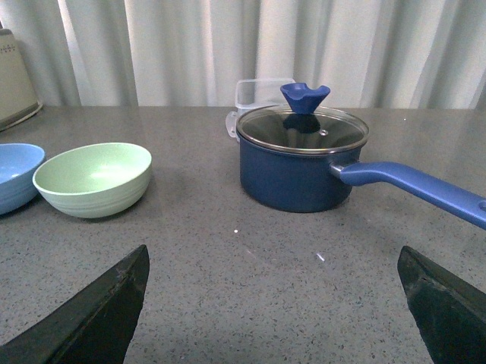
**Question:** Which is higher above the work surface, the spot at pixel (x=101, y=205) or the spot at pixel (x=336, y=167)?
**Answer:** the spot at pixel (x=336, y=167)

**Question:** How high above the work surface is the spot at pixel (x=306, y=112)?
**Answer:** 111 mm

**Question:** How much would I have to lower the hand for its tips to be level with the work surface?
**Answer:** 158 mm

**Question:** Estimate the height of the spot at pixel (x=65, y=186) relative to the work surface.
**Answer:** 23 mm

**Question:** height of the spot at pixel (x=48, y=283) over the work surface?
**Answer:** 0 mm

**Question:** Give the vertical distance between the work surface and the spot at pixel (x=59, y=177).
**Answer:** 36 mm

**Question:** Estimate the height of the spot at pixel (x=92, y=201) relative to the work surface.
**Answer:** 43 mm

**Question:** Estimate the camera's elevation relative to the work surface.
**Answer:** 229 mm

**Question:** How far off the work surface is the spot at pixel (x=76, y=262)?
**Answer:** 0 mm

